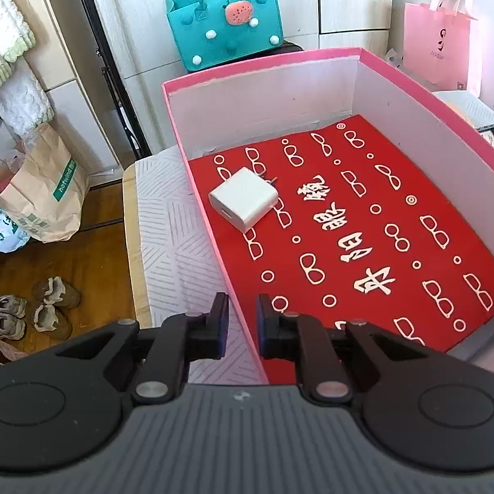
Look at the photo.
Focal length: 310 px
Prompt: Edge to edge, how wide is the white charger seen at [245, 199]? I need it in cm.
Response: 4.7 cm.

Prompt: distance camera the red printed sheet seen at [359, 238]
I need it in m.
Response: 0.233 m.

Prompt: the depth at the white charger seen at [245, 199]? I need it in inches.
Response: 9.8 in.

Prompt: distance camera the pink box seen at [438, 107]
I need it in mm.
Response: 199 mm.

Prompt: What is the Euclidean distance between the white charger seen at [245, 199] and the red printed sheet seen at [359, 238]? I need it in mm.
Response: 98 mm.

